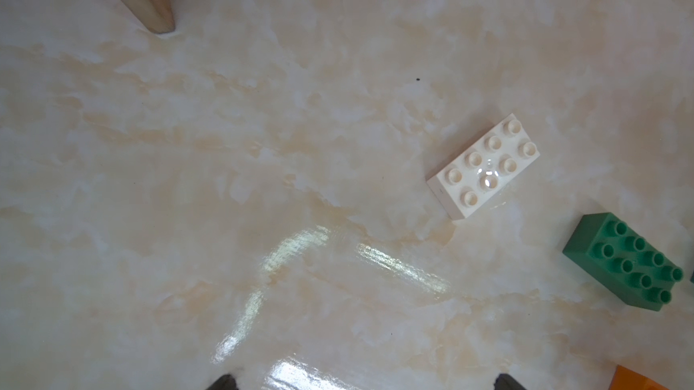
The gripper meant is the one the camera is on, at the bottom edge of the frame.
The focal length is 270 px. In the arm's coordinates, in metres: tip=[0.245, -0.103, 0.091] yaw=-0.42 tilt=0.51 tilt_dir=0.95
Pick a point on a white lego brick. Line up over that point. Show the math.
White lego brick: pixel (504, 152)
Where the gripper would land: (354, 321)
Offset right in the picture: about 0.094 m
Offset up in the picture: about 0.101 m
Picture right, in the arm's axes = (cos(yaw), sin(yaw)) = (cos(-0.42), sin(-0.42)) = (0.913, -0.408)
Picture up, in the arm's axes = (-sin(yaw), cos(yaw)) = (0.408, 0.913)
Move = offset right * picture right + offset up * picture up = 0.094 * (0.913, -0.408) + 0.101 * (0.408, 0.913) = (0.127, 0.054) m
Goal = tip + move = (0.245, -0.103) + (0.127, 0.054) = (0.372, -0.049) m
Distance to move = sqrt(0.127^2 + 0.054^2) = 0.138 m
Already lined up (within 0.02 m)? 0.138 >= 0.02, so no
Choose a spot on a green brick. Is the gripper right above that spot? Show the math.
Green brick: pixel (605, 247)
Where the gripper would land: (354, 321)
Offset right in the picture: about 0.162 m
Offset up in the picture: about 0.045 m
Picture right, in the arm's axes = (cos(yaw), sin(yaw)) = (cos(-0.42), sin(-0.42)) = (0.913, -0.408)
Picture up, in the arm's axes = (-sin(yaw), cos(yaw)) = (0.408, 0.913)
Move = offset right * picture right + offset up * picture up = 0.162 * (0.913, -0.408) + 0.045 * (0.408, 0.913) = (0.166, -0.025) m
Goal = tip + move = (0.245, -0.103) + (0.166, -0.025) = (0.411, -0.128) m
Distance to move = sqrt(0.166^2 + (-0.025)^2) = 0.168 m
Lined up (within 0.02 m)? 0.168 >= 0.02, so no
